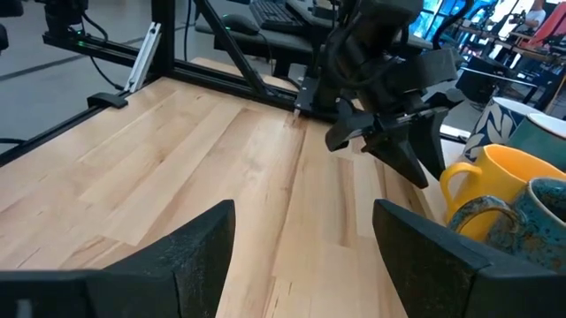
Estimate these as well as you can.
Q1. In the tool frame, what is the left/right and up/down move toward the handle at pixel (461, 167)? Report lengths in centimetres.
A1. 18.1 right, 5.8 down

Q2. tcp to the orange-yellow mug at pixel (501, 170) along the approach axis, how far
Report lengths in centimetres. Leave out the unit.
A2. 16.6

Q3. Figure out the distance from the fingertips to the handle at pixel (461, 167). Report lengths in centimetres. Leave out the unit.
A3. 26.7

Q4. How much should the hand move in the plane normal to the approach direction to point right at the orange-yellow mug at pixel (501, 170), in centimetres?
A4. 20.8 right, 5.3 down

